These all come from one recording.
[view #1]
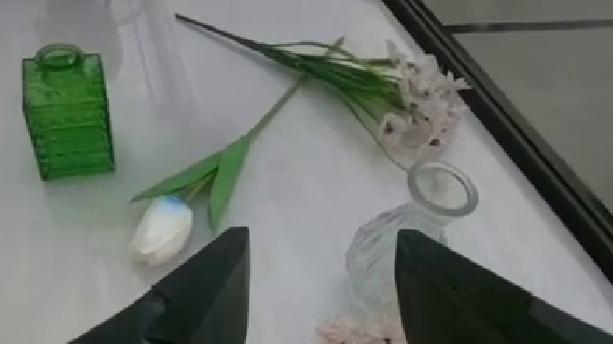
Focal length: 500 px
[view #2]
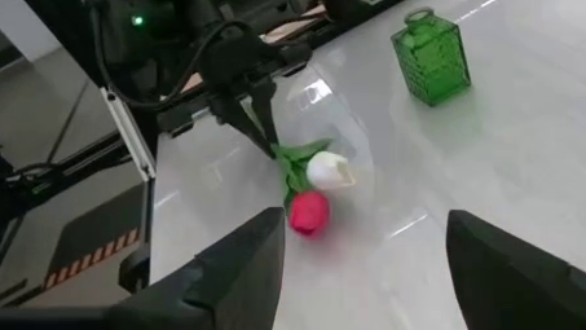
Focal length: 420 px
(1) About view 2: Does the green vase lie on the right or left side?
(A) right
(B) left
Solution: A
